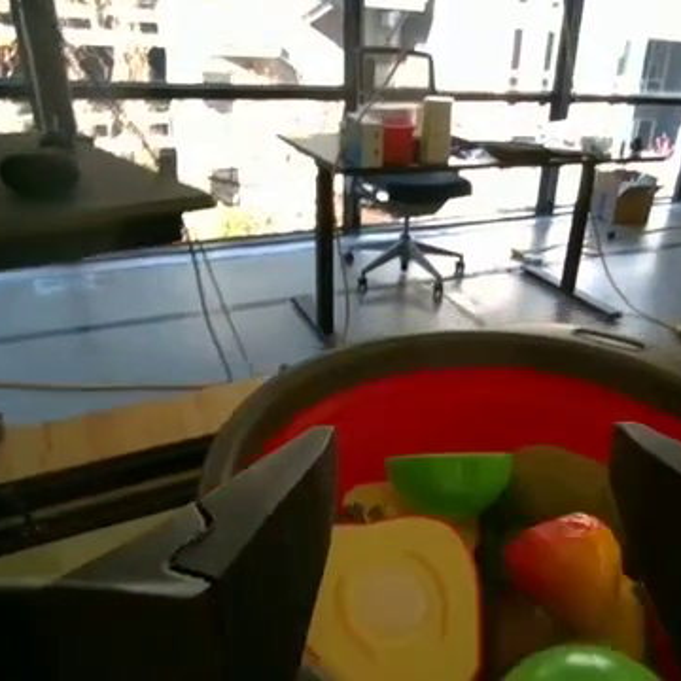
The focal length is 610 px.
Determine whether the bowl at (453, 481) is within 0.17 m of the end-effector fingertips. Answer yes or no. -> Yes.
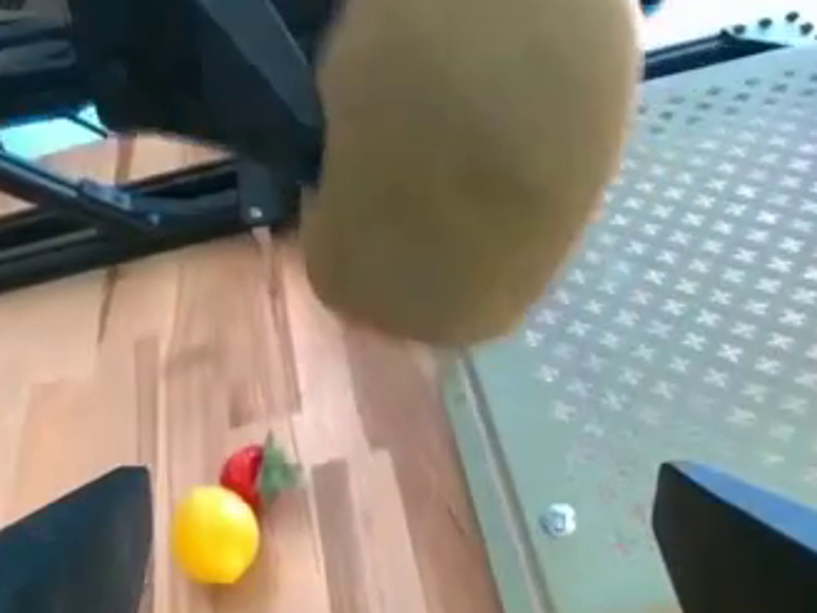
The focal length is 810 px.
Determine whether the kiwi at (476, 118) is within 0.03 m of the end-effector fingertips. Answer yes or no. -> No.
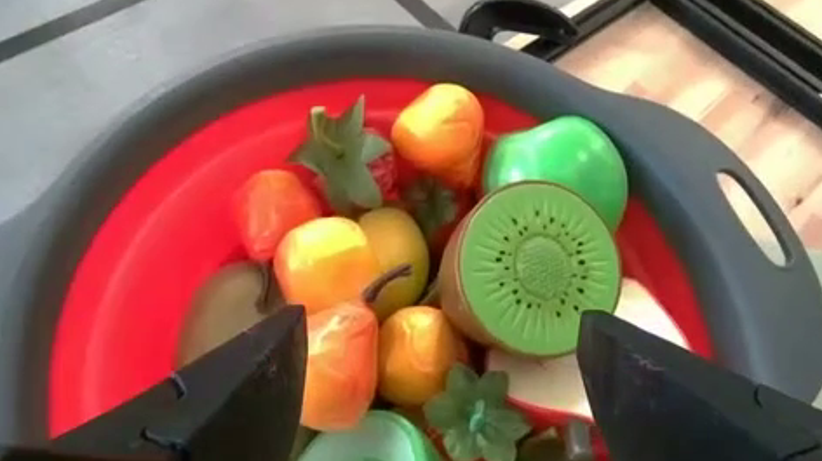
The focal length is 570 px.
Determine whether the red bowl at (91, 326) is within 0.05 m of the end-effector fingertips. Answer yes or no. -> No.
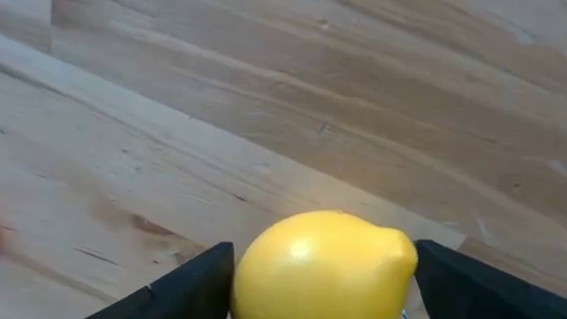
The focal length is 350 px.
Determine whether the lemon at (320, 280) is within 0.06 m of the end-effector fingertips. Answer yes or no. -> Yes.
